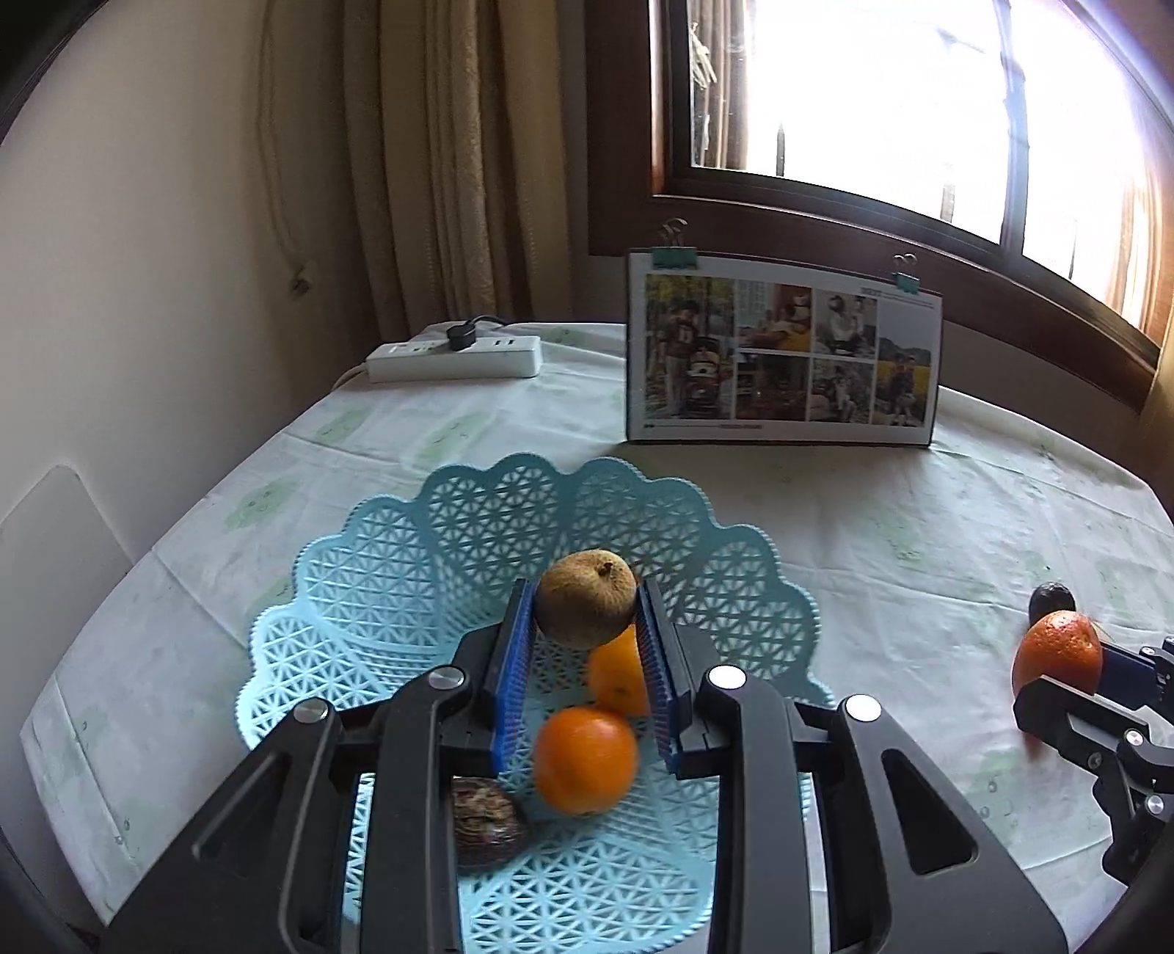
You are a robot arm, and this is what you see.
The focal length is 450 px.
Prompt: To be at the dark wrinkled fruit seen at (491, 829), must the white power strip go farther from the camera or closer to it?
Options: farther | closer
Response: closer

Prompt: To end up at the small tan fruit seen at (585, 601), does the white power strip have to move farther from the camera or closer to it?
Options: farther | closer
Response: closer

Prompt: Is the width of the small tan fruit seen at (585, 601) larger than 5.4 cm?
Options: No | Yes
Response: No

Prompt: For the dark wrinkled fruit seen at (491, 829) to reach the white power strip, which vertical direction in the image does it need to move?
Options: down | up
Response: up

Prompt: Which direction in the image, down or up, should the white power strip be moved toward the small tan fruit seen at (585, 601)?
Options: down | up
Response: down

